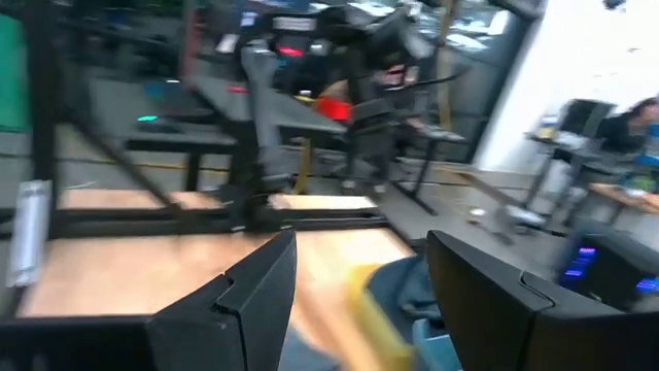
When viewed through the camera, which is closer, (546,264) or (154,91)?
(154,91)

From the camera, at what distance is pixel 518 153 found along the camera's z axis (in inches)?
207.97

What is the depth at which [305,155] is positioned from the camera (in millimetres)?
2943

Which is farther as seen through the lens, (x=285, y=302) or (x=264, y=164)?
(x=264, y=164)

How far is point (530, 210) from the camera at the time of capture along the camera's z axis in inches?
150.34

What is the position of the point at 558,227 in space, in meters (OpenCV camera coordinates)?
(2.368, 0.435, 3.511)

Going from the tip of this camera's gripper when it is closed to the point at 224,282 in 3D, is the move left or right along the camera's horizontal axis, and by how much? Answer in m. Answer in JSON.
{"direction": "left", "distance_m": 0.034}

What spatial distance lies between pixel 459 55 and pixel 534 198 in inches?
91.63

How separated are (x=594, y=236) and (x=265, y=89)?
289.6 centimetres

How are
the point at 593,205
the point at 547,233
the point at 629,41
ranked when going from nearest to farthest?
the point at 593,205, the point at 547,233, the point at 629,41

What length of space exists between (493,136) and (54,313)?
5.872m

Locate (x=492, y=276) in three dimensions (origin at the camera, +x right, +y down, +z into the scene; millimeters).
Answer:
(34, 20, 72)

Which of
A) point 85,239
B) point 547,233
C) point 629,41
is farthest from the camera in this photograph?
point 629,41

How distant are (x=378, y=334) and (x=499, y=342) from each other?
0.503 meters

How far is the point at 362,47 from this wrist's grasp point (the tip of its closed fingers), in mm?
446

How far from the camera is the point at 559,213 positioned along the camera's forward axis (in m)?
3.515

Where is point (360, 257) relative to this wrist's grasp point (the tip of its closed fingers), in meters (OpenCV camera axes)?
(0.048, 0.145, 0.662)

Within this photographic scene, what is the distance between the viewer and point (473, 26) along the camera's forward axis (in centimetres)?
474.3

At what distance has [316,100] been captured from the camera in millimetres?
2752

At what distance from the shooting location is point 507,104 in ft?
17.239

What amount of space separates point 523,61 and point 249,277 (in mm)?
6083

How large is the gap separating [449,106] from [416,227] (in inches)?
112.92

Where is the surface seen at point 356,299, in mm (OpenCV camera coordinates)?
(38, 201, 592)

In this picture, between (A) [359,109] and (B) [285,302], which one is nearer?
(B) [285,302]

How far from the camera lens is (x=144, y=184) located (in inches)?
23.55

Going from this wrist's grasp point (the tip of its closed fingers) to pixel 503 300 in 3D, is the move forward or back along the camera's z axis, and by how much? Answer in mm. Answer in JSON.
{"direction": "back", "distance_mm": 43}

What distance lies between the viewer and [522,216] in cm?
363.0
